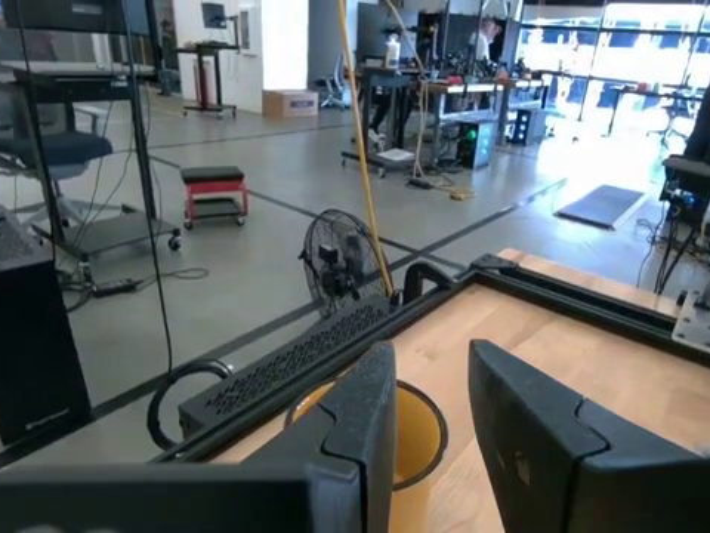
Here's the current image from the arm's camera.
What is the depth gap between the gripper fingertips and the cup, along the approach direction only? [centimeters]
=> Approx. 20.5 cm
